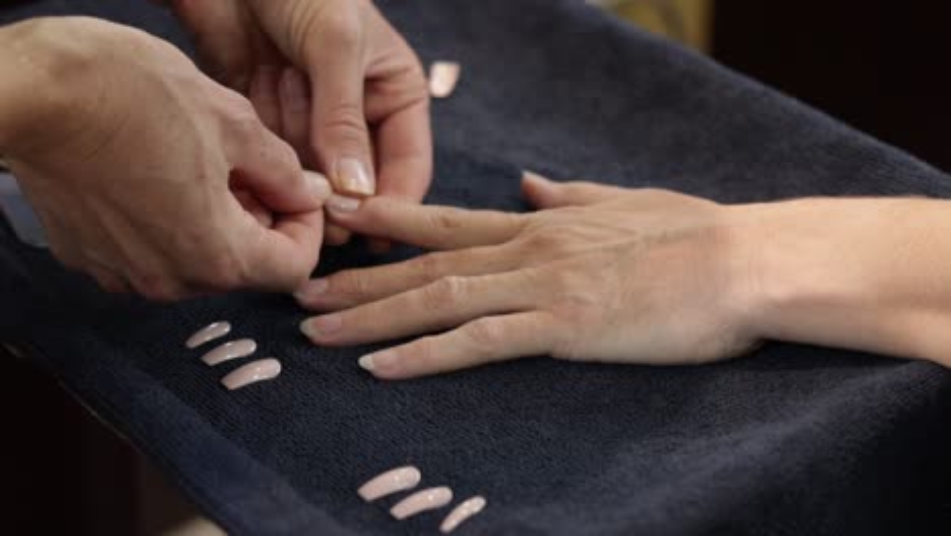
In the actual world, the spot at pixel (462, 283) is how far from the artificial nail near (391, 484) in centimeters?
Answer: About 11 cm.
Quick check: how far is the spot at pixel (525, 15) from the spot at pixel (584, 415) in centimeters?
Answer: They're about 29 cm apart.
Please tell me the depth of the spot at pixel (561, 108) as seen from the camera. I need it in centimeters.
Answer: Depth: 97 cm.
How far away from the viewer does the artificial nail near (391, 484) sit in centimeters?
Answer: Around 75 cm.
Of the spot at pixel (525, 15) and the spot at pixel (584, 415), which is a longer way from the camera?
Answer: The spot at pixel (525, 15) is further away.
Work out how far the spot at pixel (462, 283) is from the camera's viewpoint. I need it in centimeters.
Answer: The depth is 84 cm.
